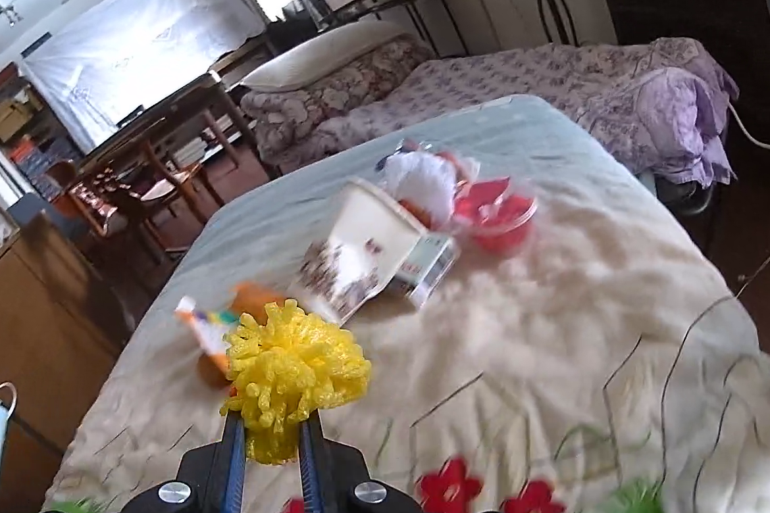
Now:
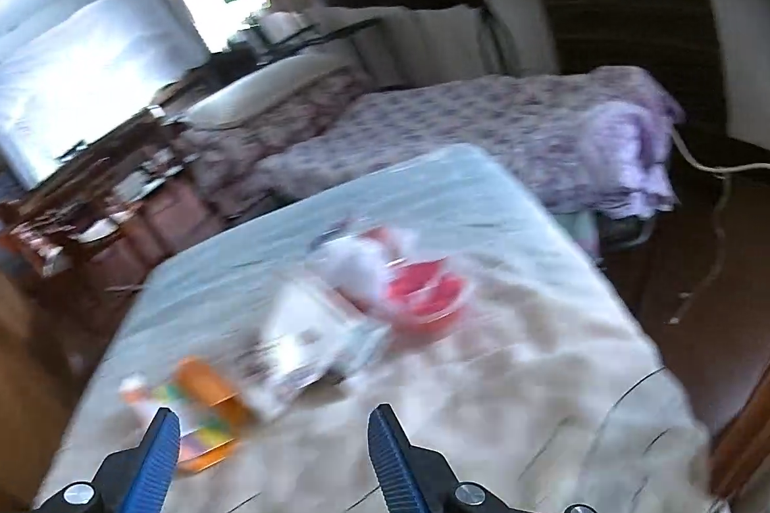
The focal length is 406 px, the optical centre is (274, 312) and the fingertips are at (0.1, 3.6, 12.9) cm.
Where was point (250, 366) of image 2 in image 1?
[313, 274]
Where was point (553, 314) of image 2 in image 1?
[622, 236]
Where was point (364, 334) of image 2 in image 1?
[434, 245]
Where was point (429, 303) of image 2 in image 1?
[498, 217]
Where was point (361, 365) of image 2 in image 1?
[430, 277]
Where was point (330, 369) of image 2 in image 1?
[398, 279]
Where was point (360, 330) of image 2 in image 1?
[429, 241]
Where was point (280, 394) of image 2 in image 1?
[343, 304]
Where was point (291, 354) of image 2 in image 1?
[356, 263]
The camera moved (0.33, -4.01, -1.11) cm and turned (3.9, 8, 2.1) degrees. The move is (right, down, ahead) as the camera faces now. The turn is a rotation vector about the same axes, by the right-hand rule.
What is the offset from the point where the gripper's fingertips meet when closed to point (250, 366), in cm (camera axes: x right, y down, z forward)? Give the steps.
Same point in image 1: (313, 274)
Lens distortion: small
Without the rotation = (313, 274) rotated by (-3.9, -8, -2.1) degrees = (255, 302)
Shift in y = 302 - 366 = -64 px
Pixels from centre = 302 - 312 = -10 px
Depth = (focal length · move down - pixels from centre · move ahead) / shift = (406 · (-4.01) - (-10) · (-1.11)) / (-64) = (-1628.06 - 11.1) / (-64) = -1639.16 / (-64) = 25.6 cm
Right of the camera = (x - centre x) · depth / focal length = (250 - 274) · 25.6 / 406 = -1.5 cm
Down from the camera = (y - centre y) · depth / focal length = (366 - 312) · 25.6 / 406 = 3.4 cm
Offset = (right, down, depth) - fingertips = (-1.5, 3.4, 25.6) - (0.1, 3.6, 12.9) = (-1.6, -0.2, 12.7) cm
If I closed now, would that point be between the fingertips? no
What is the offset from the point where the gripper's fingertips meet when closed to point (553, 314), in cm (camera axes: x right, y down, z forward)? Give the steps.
Same point in image 1: (622, 236)
Lens distortion: too large to triangulate
Depth by eye ≈ 20.4 cm
Right of the camera ≈ 16.9 cm
Down from the camera ≈ 0.1 cm
Offset = (right, down, depth) - fingertips = (16.9, 0.1, 20.4) - (0.1, 3.6, 12.9) = (16.8, -3.5, 7.5) cm
If I closed now, would that point be between the fingertips? no
